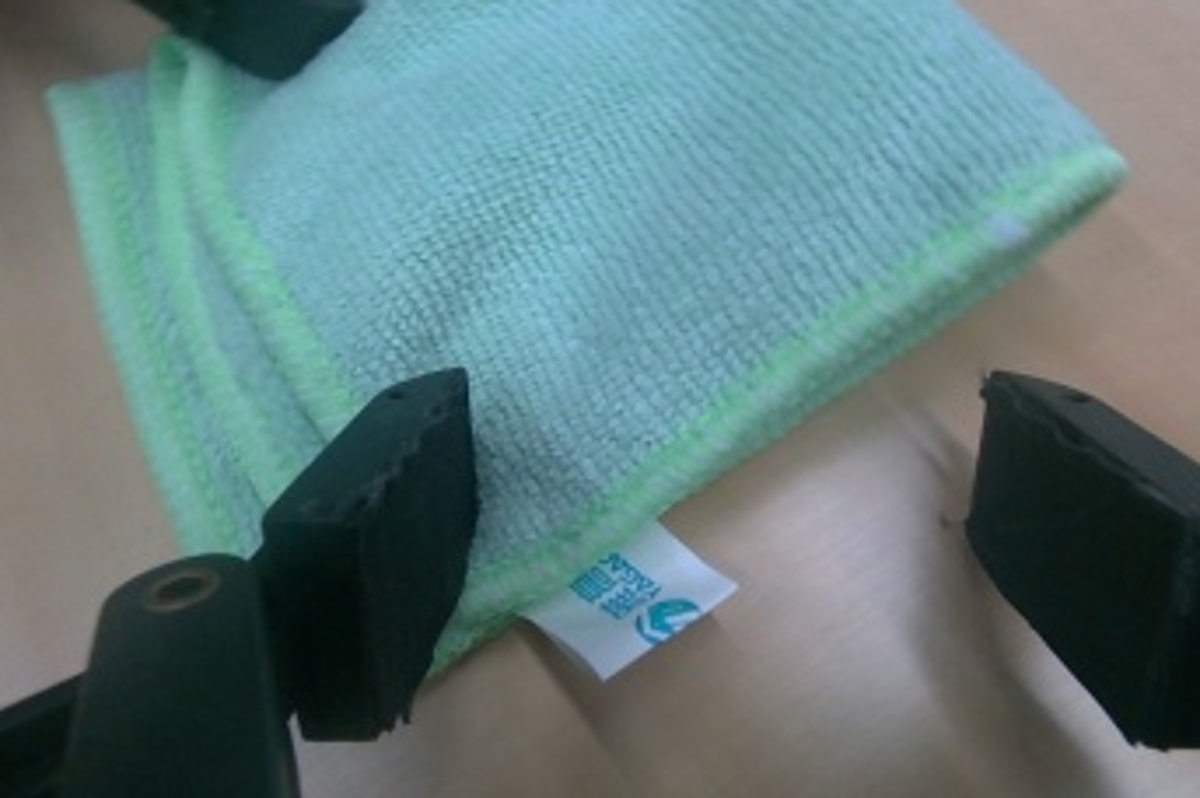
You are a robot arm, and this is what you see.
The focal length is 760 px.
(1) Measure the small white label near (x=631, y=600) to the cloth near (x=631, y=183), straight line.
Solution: approximately 5.2 centimeters
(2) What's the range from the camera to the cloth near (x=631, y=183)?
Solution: approximately 9.9 centimeters
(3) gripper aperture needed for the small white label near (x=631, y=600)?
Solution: approximately 1.9 centimeters
